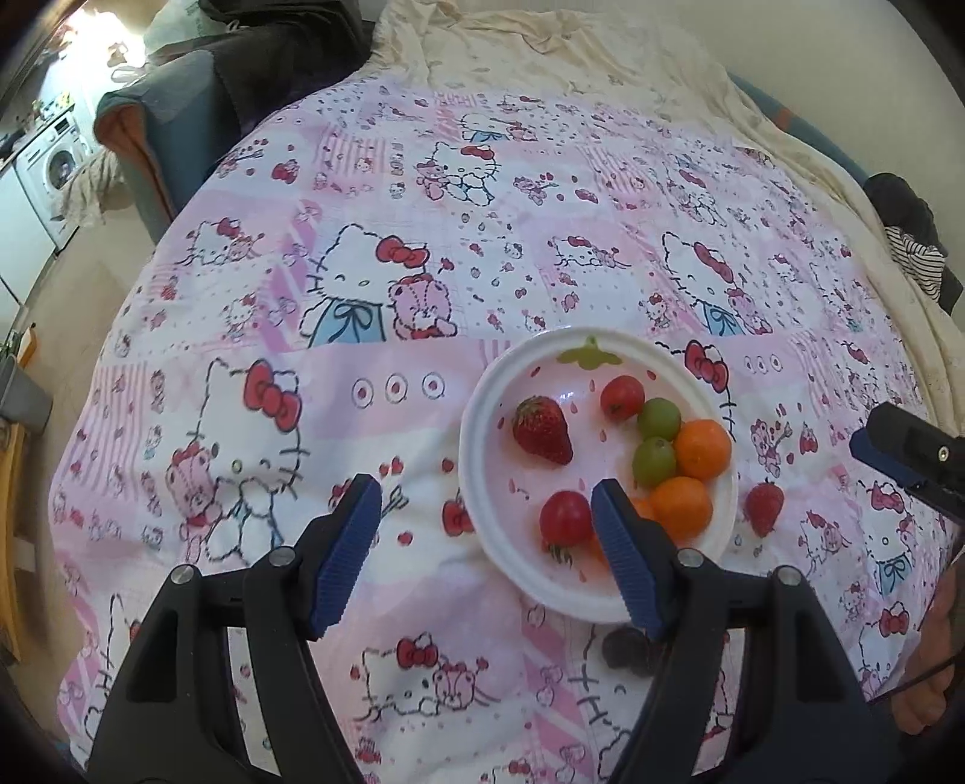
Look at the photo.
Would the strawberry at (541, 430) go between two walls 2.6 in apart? Yep
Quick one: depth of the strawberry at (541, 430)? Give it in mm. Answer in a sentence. In this image, the depth of the strawberry at (541, 430) is roughly 214 mm.
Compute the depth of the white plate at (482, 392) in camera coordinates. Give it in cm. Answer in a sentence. The z-distance from the camera to the white plate at (482, 392) is 22.2 cm.
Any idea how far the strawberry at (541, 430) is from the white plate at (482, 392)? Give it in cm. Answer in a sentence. In the real scene, the strawberry at (541, 430) and the white plate at (482, 392) are separated by 4.1 cm, point to point.
